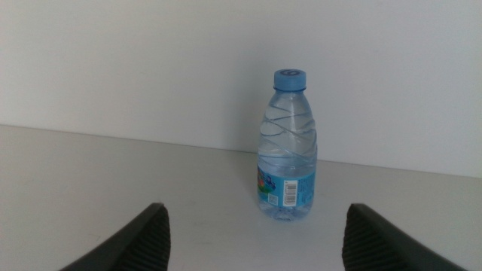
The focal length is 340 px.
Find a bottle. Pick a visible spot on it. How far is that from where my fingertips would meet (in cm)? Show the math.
Where the fingertips would meet: at (257, 229), depth ~ 11.9 cm
Bottle: at (288, 147), depth ~ 35.2 cm
Ahead = object depth - fingertip depth = 35.2 - 11.9 = 23.3 cm
Right of the fingertips ~ 4.7 cm
Down from the fingertips ~ -2.2 cm
Total distance = sqrt(ahead**2 + right**2 + down**2) = sqrt(23.3**2 + 4.7**2 + (-2.2)**2) = 23.9 cm
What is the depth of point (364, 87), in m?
0.446
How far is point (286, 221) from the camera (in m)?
0.392
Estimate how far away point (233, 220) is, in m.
0.394
